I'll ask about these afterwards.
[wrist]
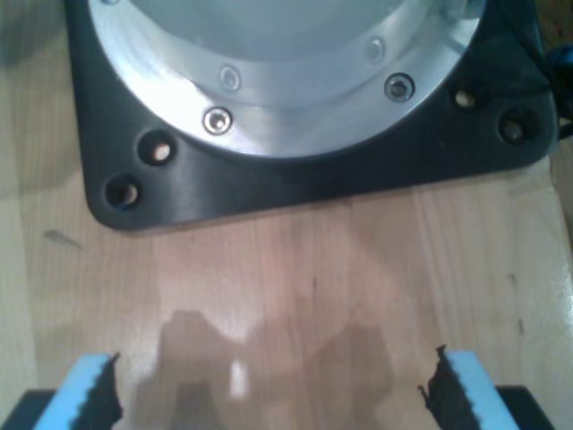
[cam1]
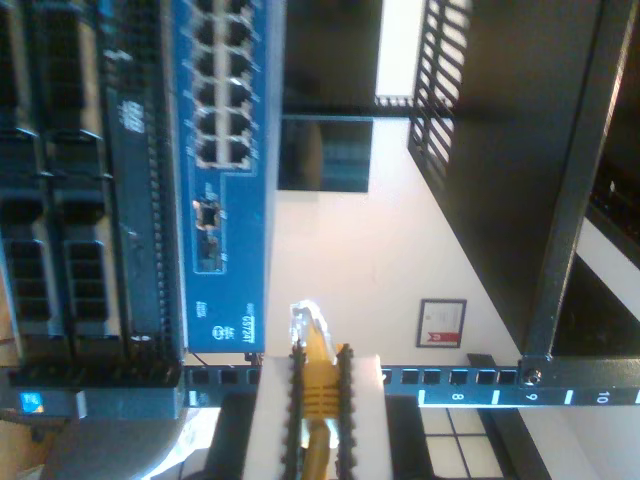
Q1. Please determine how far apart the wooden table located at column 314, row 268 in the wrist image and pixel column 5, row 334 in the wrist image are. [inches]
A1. 4.0

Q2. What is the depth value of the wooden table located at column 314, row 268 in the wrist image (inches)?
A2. 6.7

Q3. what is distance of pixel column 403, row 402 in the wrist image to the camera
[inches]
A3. 6.5

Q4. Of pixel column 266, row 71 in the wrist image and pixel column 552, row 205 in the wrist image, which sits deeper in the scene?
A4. pixel column 552, row 205 in the wrist image

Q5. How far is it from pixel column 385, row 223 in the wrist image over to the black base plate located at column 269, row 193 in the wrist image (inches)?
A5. 1.5

